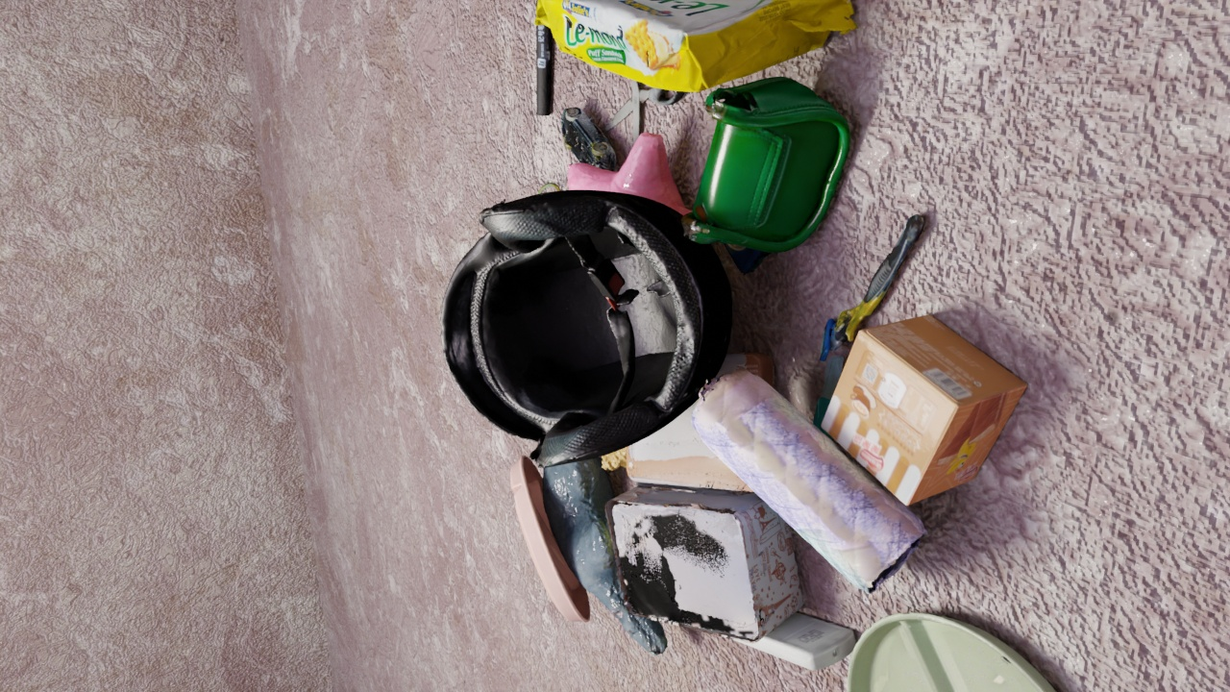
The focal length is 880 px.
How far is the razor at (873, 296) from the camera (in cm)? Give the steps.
Opposite edges: (925, 221), (820, 356)
Real span across the view ~ 13.4 cm
Apparent span = sqrt((925 - 820)**2 + (356 - 221)**2) = 171 px
Distance = focal length * real span / apparent span = 880 * 13.4 / 171 = 69.0 cm
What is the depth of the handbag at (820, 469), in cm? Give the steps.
Opposite edges: (707, 384), (900, 566)
Real span across the view ~ 21.2 cm
Apparent span = sqrt((900 - 707)**2 + (566 - 384)**2) = 265 px
Distance = focal length * real span / apparent span = 880 * 21.2 / 265 = 70.4 cm
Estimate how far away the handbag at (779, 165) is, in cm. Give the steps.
Opposite edges: (769, 77), (769, 252)
Real span across the view ~ 14.0 cm
Apparent span = 252 - 77 = 175 px
Distance = focal length * real span / apparent span = 880 * 14.0 / 175 = 70.4 cm
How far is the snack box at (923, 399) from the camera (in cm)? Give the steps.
Opposite edges: (846, 359), (986, 459)
Real span across the view ~ 12.5 cm
Apparent span = sqrt((986 - 846)**2 + (459 - 359)**2) = 172 px
Distance = focal length * real span / apparent span = 880 * 12.5 / 172 = 64.0 cm
